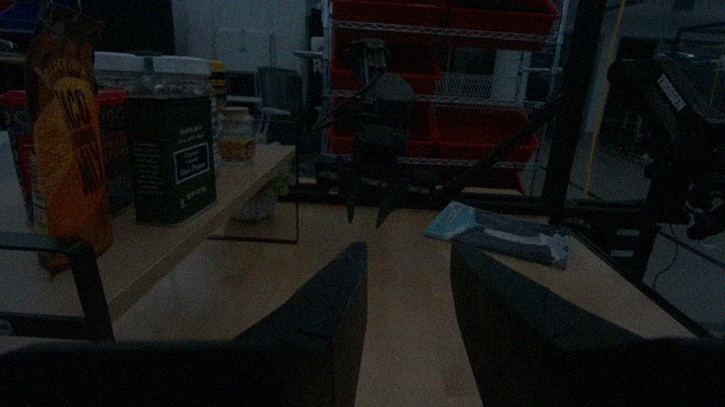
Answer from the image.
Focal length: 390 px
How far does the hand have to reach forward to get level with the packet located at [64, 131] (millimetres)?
about 84 mm
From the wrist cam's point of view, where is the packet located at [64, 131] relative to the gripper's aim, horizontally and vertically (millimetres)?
159 mm left / 22 mm up
